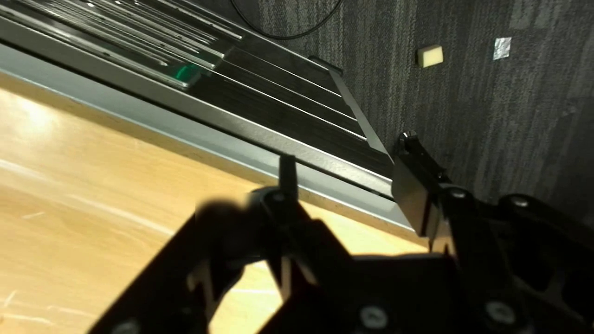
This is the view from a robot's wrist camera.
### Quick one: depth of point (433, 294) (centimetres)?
8.1

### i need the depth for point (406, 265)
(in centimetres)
9.0

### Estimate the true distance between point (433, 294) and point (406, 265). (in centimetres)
1.1

